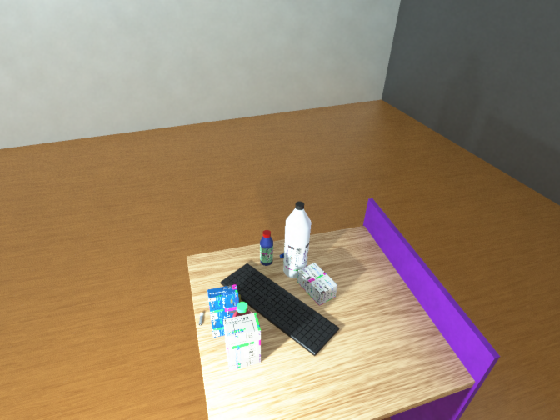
camera proximity pixel (454, 367) vs the bottle at (266, 248) = pixel (454, 367)
depth to pixel (235, 275) = 1.40 m
pixel (318, 247) camera distance = 1.56 m
the keyboard at (282, 308) depth estimate = 1.28 m
estimated depth of pixel (234, 267) = 1.46 m
lens-to-pixel (303, 256) distance = 1.36 m
